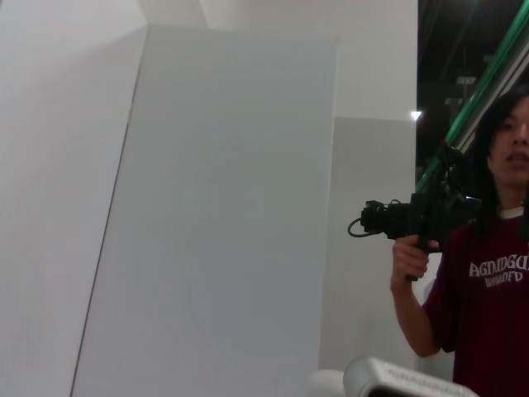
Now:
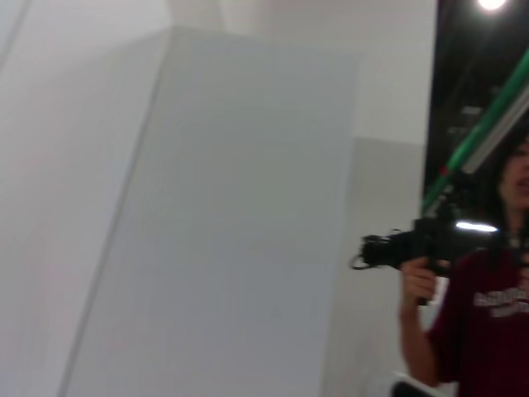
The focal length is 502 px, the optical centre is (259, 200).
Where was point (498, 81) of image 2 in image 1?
[491, 48]
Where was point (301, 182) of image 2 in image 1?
[285, 169]
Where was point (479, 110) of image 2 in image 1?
[473, 79]
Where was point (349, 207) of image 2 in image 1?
[344, 188]
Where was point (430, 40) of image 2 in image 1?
[414, 14]
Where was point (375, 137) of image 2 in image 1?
[366, 116]
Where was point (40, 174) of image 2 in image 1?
[26, 184]
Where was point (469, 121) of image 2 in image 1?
[465, 91]
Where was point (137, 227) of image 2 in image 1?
[129, 226]
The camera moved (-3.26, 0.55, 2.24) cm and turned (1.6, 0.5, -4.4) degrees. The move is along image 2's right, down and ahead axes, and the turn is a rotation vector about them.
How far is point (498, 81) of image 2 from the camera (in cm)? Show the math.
Same point in image 1: (491, 48)
Lens distortion: small
Corrected for the turn = (491, 48) rotated by (-1.6, -0.5, 4.4) degrees = (494, 82)
Shift in x = 494 - 498 = -4 px, too small to triangulate
Estimated depth ≈ 486.6 cm
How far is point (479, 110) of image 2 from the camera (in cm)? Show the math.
Same point in image 1: (473, 79)
Lens distortion: small
Corrected for the turn = (473, 79) rotated by (-1.6, -0.5, 4.4) degrees = (475, 111)
Shift in x = 475 - 479 = -4 px, too small to triangulate
Estimated depth ≈ 527.9 cm
